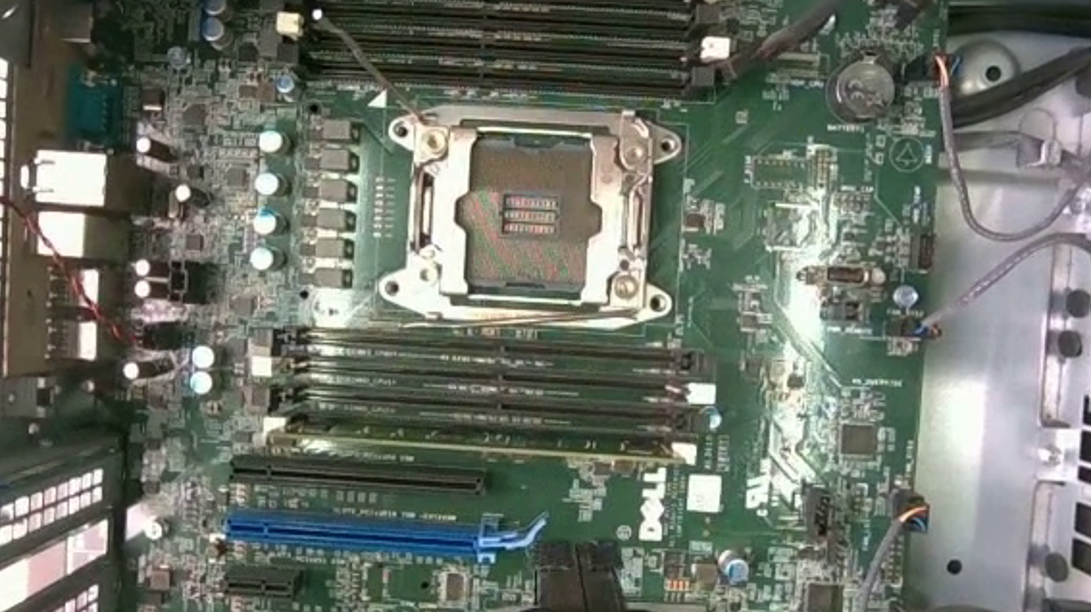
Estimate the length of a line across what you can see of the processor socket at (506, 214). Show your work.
Physical span ≈ 8.3 cm
Endpoints: (411, 211), (650, 221)
Apparent span = √((650 - 411)² + (221 - 211)²) = 239 px
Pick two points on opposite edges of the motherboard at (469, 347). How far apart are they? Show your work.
Physical span ≈ 27.6 cm
Endpoints: (129, 338), (921, 359)
Apparent span = √((921 - 129)² + (359 - 338)²) = 792 px
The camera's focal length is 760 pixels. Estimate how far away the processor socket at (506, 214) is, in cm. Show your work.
Distance = focal length × physical span / apparent span = 760 × 8.3 / 239 = 26.4 cm
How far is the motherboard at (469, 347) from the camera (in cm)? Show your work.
Distance = focal length × physical span / apparent span = 760 × 27.6 / 792 = 26.5 cm
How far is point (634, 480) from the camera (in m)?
0.271
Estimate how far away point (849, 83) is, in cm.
26.1
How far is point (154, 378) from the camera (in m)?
0.274
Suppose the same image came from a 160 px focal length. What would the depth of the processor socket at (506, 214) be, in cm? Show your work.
Distance = focal length × physical span / apparent span = 160 × 8.3 / 239 = 5.6 cm
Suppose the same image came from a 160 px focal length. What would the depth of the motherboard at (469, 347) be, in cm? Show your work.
Distance = focal length × physical span / apparent span = 160 × 27.6 / 792 = 5.6 cm
